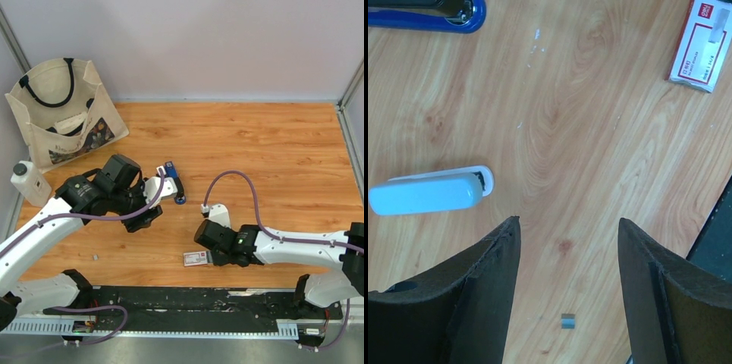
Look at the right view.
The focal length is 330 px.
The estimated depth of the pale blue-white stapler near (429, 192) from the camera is 27.8 cm.
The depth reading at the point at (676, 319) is 6.6 cm.
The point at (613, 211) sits 31.4 cm from the camera.
